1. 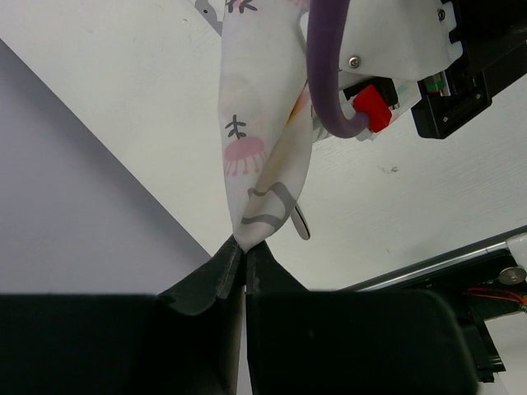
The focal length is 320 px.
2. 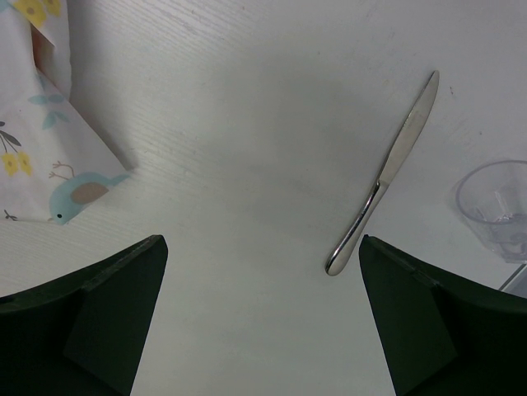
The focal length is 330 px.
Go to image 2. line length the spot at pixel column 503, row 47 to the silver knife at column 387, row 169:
4.7 inches
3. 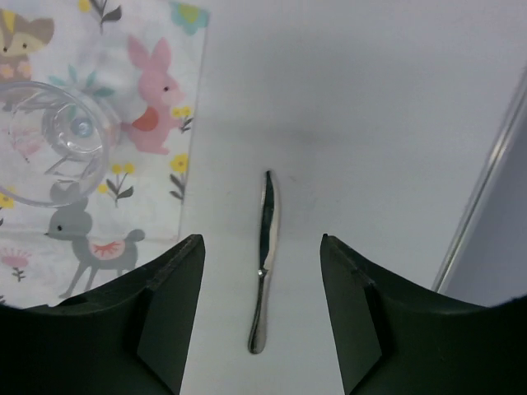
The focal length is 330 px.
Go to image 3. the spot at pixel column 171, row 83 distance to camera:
8.8 inches
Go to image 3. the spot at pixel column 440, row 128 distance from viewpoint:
10.8 inches
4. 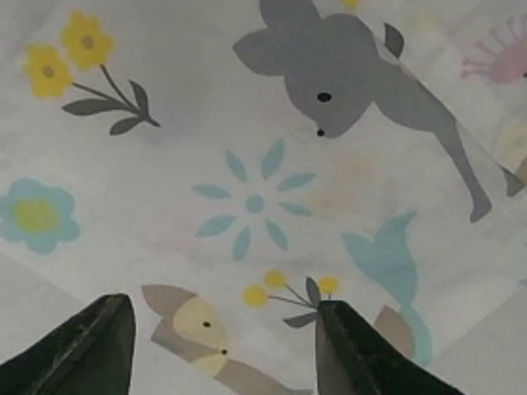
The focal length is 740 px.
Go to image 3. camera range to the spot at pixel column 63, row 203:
9.4 inches
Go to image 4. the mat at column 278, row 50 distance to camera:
7.9 inches
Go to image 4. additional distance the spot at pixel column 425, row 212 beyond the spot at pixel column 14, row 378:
5.3 inches
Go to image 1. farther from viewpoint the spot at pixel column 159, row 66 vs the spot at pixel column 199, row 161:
the spot at pixel column 199, row 161
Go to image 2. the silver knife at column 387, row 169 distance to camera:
10.5 inches
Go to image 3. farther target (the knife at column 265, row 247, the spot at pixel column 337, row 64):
the knife at column 265, row 247
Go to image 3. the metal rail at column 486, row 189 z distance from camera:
12.6 inches
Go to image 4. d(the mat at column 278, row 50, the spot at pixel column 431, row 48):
1.7 inches
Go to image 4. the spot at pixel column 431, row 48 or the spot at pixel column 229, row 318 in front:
the spot at pixel column 431, row 48
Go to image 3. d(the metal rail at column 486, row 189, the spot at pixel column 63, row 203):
14.9 inches
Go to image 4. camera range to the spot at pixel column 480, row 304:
10.0 inches
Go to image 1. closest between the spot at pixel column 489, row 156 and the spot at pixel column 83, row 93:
the spot at pixel column 489, row 156
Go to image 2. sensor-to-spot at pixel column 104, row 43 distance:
8.5 inches
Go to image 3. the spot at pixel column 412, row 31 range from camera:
9.5 inches
